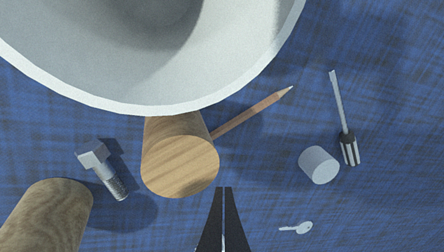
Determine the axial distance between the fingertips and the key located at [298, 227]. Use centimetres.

12.3

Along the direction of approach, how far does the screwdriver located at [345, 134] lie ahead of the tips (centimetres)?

11.0

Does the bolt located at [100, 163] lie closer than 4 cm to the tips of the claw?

nope

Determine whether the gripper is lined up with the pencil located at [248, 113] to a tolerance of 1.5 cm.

nope

